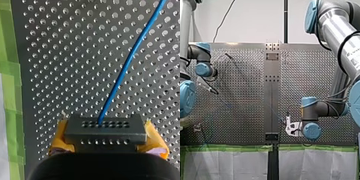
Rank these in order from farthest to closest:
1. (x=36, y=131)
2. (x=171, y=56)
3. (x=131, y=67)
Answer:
(x=36, y=131)
(x=131, y=67)
(x=171, y=56)

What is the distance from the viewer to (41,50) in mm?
410

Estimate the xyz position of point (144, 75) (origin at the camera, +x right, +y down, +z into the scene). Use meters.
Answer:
(0.094, -0.025, 0.385)

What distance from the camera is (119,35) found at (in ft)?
1.212

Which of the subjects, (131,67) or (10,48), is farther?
(10,48)

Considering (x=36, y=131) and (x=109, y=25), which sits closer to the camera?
(x=109, y=25)

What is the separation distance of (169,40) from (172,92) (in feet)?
0.300

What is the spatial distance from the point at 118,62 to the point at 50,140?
0.236 m

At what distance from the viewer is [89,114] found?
44.5 centimetres

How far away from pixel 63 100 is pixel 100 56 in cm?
11.9

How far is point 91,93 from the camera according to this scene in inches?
16.69

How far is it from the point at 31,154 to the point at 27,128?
2.94 inches

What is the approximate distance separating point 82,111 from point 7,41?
0.189m

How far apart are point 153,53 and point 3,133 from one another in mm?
375

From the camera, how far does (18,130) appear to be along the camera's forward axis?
0.507 metres

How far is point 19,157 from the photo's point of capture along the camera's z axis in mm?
544

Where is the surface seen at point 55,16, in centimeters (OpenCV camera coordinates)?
(-5.7, -12.0, 37.8)

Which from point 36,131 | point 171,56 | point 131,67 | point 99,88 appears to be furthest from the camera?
point 36,131

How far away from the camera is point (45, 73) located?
42.8 cm

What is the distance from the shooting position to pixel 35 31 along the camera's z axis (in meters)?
0.396

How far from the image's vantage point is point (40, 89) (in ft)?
1.467

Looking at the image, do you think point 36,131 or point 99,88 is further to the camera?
point 36,131

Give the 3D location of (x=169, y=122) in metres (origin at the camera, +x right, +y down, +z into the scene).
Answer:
(0.150, 0.061, 0.415)
